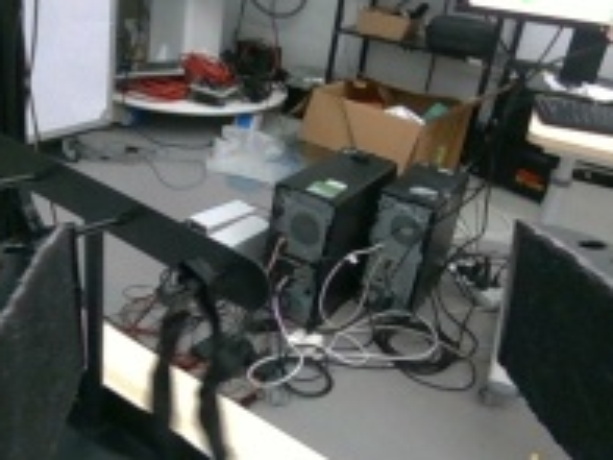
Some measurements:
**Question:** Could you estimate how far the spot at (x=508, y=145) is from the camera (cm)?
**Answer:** I'd say 286 centimetres.

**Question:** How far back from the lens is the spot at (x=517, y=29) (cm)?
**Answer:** Roughly 298 centimetres.

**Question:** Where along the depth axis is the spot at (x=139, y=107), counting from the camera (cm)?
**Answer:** 309 centimetres or so.

